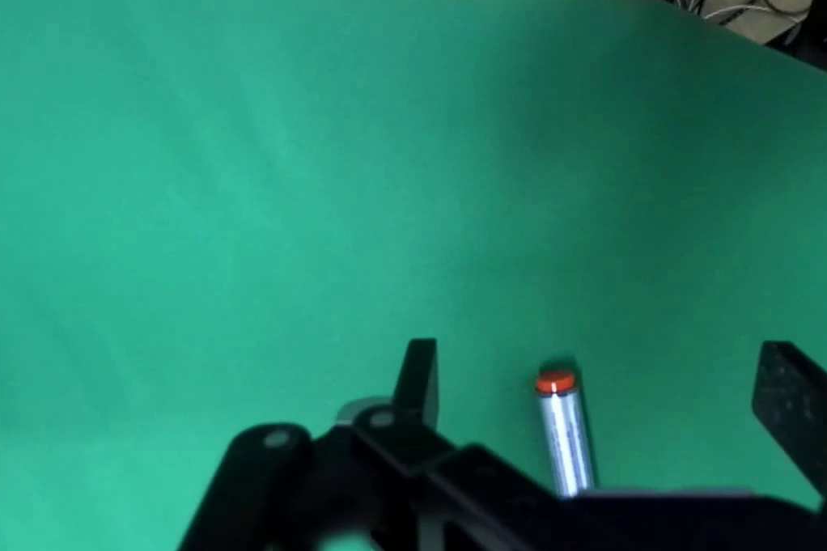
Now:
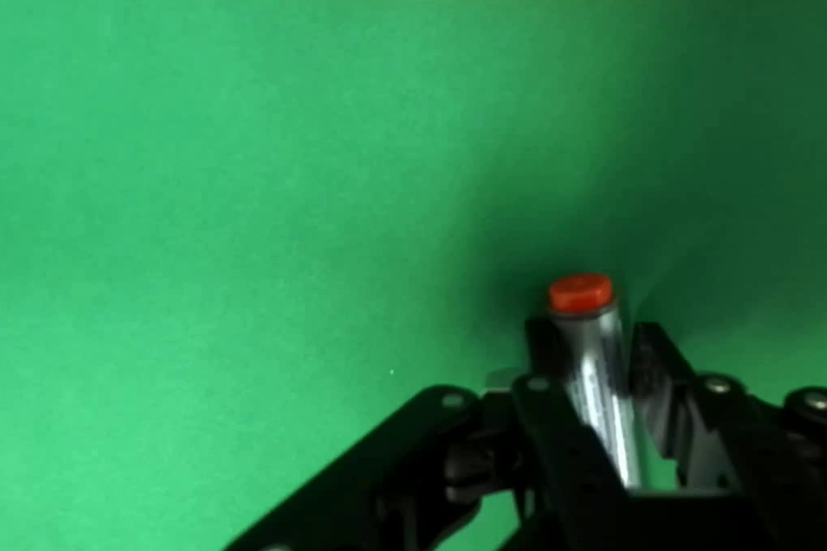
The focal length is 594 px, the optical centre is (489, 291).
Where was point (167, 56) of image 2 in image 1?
[264, 272]
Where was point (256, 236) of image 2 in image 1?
[314, 372]
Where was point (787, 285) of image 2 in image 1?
[643, 375]
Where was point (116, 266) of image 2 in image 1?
[226, 398]
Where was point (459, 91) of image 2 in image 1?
[432, 278]
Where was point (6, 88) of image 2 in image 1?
[169, 297]
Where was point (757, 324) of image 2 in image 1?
[630, 401]
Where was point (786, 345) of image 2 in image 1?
[651, 414]
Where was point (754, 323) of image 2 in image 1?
[628, 401]
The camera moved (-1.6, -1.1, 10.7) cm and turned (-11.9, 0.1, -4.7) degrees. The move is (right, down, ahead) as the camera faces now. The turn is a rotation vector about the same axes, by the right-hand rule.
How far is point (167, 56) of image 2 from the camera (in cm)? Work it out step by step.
In image 1: (264, 272)
Lens distortion: small
Without the rotation = (264, 272) rotated by (11.9, -0.1, 4.7) degrees = (263, 127)
Parallax in x = 263 − 167 = 96 px
Pixels from centre = 263 − 489 = -226 px
Depth = (focal length × move right − pixels from centre × move ahead) / parallax = (594 × (-1.6) − (-226) × 10.7) / 96 = (-950.4 − (-2418.2)) / 96 = 1467.8 / 96 = 15.3 cm
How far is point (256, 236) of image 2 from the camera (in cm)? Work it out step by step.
In image 1: (314, 372)
Lens distortion: small
Without the rotation = (314, 372) rotated by (11.9, -0.1, 4.7) degrees = (313, 234)
Parallax in x = 313 − 256 = 57 px
Pixels from centre = 313 − 489 = -176 px
Depth = (focal length × move right − pixels from centre × move ahead) / parallax = (594 × (-1.6) − (-176) × 10.7) / 57 = (-950.4 − (-1883.2)) / 57 = 932.8 / 57 = 16.4 cm
